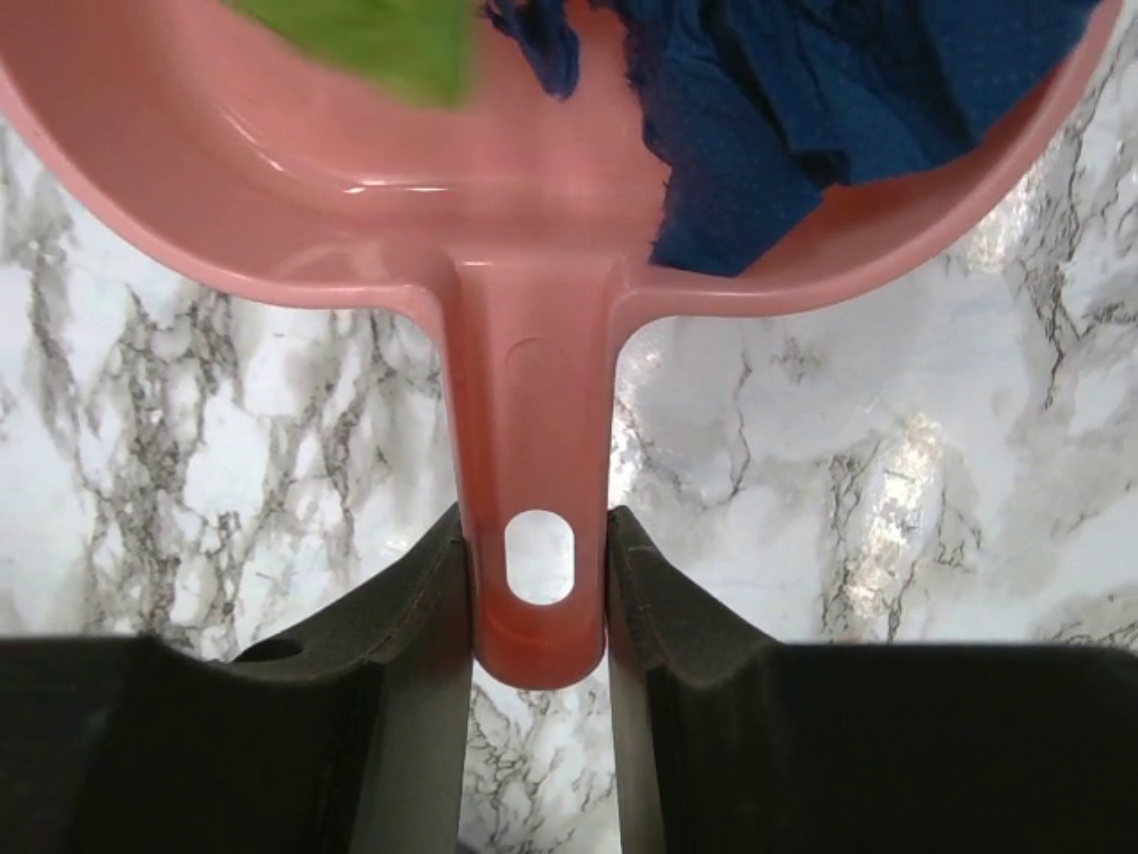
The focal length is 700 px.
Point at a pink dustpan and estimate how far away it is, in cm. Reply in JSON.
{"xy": [255, 168], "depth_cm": 11.2}
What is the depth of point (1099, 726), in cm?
3.1
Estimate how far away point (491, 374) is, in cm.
11.0
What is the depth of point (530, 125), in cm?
11.2
